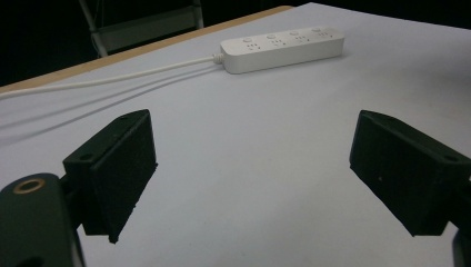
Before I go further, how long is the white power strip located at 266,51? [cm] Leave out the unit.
19.4

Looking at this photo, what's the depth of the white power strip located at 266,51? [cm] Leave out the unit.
36.3

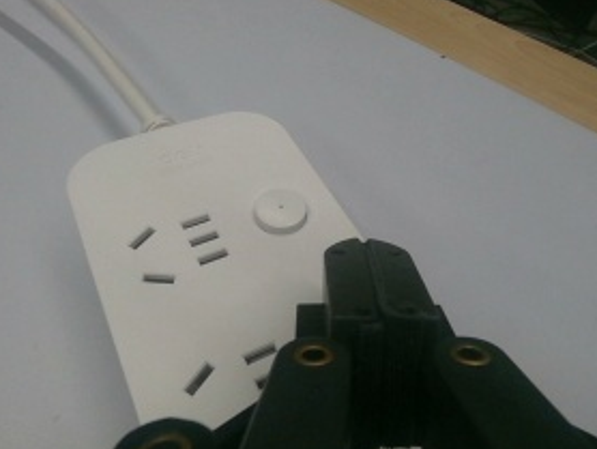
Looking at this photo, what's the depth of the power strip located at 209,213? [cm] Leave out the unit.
12.5

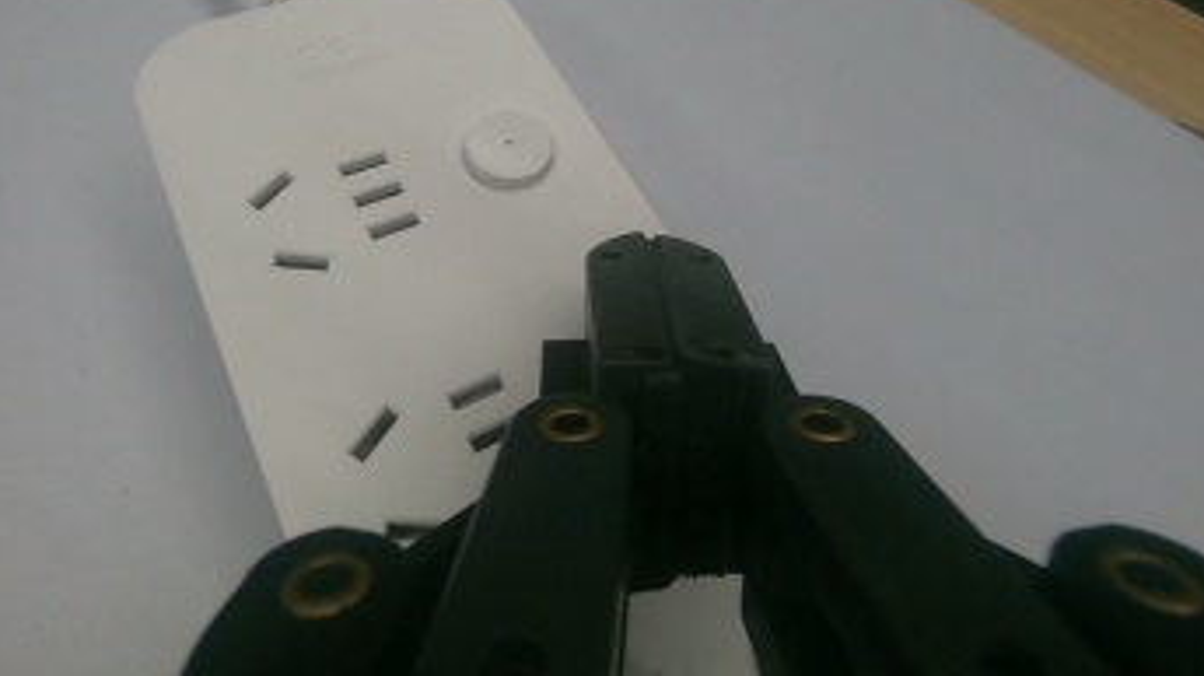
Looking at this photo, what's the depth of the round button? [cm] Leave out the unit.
12.3

